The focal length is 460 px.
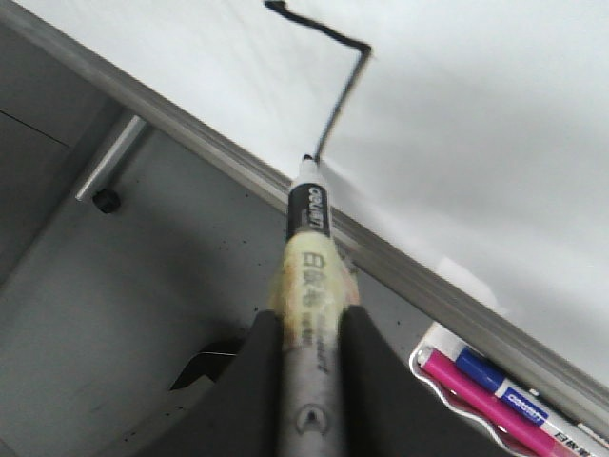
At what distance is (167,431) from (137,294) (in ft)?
4.108

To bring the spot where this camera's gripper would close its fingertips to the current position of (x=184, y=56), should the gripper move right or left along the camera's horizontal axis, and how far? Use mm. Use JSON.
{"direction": "left", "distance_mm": 57}

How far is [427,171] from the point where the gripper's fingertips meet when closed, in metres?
0.080

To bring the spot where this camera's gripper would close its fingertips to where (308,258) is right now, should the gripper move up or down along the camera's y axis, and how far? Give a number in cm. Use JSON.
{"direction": "up", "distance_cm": 2.1}

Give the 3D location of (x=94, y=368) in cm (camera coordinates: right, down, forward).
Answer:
(-55.4, 38.9, 121.8)

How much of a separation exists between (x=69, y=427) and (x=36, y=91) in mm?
835

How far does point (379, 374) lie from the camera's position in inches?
3.23

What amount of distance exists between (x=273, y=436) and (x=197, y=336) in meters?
1.131

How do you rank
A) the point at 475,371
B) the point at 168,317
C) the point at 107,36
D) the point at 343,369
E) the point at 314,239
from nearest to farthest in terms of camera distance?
the point at 343,369
the point at 314,239
the point at 107,36
the point at 475,371
the point at 168,317

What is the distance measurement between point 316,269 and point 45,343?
1.390 metres

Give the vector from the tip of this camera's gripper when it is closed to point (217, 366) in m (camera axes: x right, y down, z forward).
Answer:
(-0.185, 0.267, 0.831)

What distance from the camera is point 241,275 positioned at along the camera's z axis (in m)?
1.165

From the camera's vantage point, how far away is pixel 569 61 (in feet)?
0.396

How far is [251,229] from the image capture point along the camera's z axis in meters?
1.187

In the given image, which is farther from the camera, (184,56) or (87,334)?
(87,334)

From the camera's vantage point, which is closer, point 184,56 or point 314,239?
point 314,239

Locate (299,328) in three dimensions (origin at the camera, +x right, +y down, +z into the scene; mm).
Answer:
(-2, 25, 107)

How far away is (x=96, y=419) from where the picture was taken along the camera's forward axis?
1188 millimetres

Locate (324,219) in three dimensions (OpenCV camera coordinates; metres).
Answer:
(0.005, 0.000, 0.145)

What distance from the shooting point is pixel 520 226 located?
15.4 cm

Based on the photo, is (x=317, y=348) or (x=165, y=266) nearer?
(x=317, y=348)

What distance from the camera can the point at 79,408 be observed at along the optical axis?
1.207 meters

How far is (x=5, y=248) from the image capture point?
1284 mm

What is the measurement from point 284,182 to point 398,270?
6.6cm

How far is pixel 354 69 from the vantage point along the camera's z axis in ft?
0.529

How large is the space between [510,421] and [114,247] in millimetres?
1178

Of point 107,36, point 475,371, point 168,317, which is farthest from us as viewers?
point 168,317
